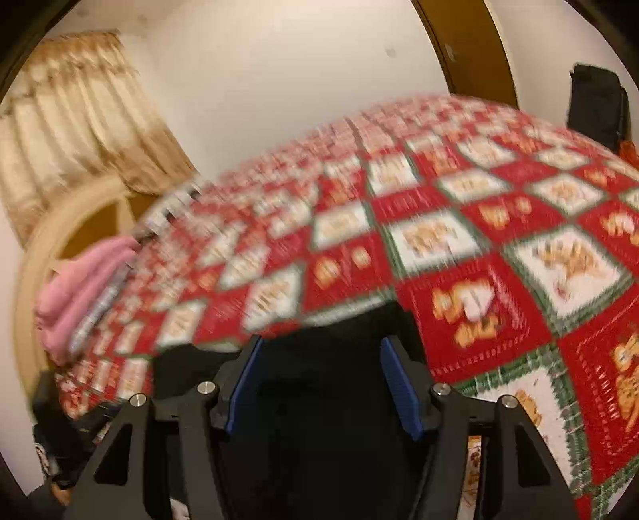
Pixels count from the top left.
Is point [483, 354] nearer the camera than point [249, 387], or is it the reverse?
point [249, 387]
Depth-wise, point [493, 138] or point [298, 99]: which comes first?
point [493, 138]
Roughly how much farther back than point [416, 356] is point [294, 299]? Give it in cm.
approx. 13 cm
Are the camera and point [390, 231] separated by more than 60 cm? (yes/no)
no
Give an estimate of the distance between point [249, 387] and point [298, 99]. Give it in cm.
approx. 232 cm
